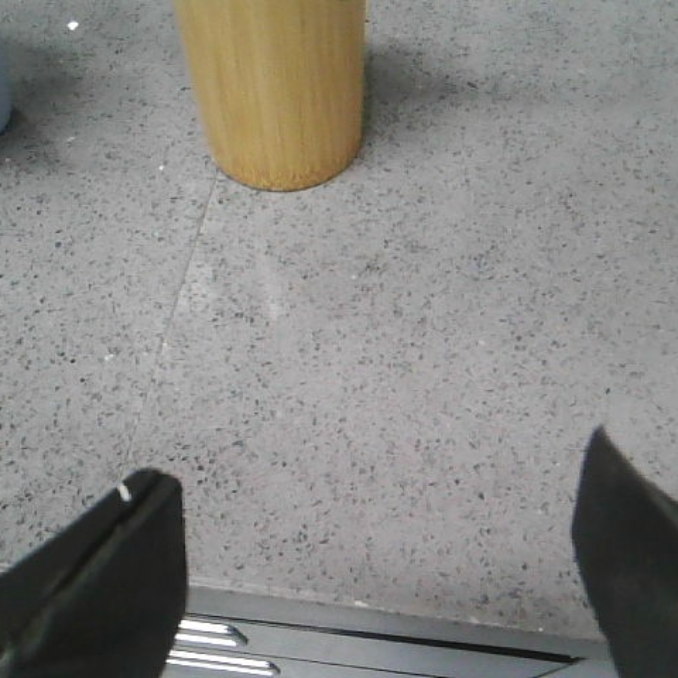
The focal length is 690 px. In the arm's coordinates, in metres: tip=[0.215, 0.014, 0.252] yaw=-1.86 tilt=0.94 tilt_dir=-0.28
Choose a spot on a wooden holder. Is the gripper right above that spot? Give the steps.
Wooden holder: pixel (276, 64)
Where the gripper would land: (385, 651)
Gap right in the picture ~ -0.037 m
Gap up in the picture ~ 0.200 m
Picture right, in the arm's axes = (cos(yaw), sin(yaw)) = (cos(-1.86), sin(-1.86)) = (-0.285, -0.958)
Picture up, in the arm's axes = (-sin(yaw), cos(yaw)) = (0.958, -0.285)
Move = gap right * picture right + gap up * picture up = -0.037 * (-0.285, -0.958) + 0.200 * (0.958, -0.285) = (0.202, -0.022) m
Goal = tip + move = (0.215, 0.014) + (0.202, -0.022) = (0.417, -0.008) m
Distance to move = sqrt(0.202**2 + (-0.022)**2) = 0.203 m
Lined up (within 0.02 m)? 0.203 >= 0.02, so no
